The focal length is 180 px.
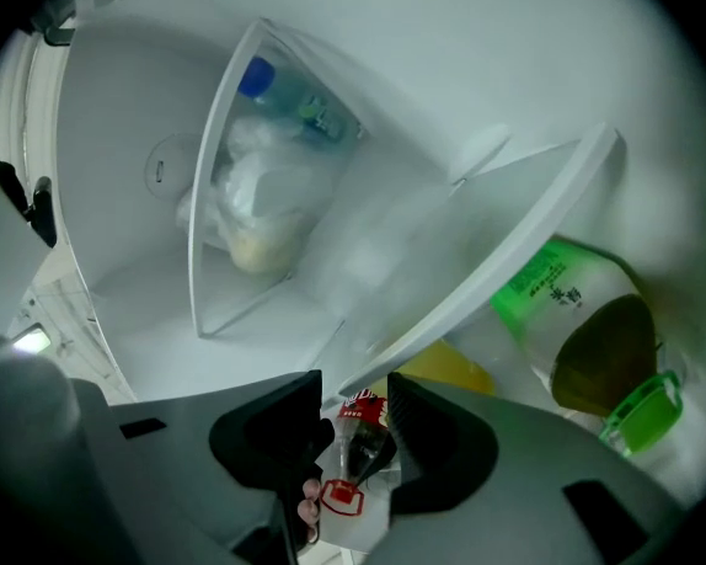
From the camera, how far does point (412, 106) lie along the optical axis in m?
0.122

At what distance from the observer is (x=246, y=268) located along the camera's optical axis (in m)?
0.311

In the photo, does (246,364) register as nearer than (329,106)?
No

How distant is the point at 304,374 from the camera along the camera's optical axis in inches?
3.63

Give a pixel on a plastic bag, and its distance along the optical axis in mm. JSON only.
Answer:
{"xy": [258, 193], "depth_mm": 204}

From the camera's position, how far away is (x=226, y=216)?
0.267 metres

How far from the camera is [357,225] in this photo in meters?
0.376

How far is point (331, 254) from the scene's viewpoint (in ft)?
1.389

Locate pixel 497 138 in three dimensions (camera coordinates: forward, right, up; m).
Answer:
(0.087, 0.099, 0.097)

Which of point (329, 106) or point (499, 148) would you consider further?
point (329, 106)

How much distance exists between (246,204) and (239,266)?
0.471 feet

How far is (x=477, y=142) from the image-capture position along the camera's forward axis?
0.111 meters

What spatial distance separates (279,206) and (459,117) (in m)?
0.247

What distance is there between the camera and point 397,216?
337 mm

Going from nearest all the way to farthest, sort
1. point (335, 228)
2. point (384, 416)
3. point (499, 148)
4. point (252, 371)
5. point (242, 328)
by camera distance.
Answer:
point (499, 148)
point (384, 416)
point (252, 371)
point (242, 328)
point (335, 228)

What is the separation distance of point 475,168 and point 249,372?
0.423 m

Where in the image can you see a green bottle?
[572,315]

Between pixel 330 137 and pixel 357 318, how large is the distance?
37.5cm

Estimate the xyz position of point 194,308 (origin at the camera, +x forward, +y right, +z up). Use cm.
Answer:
(21.8, -22.6, -3.9)
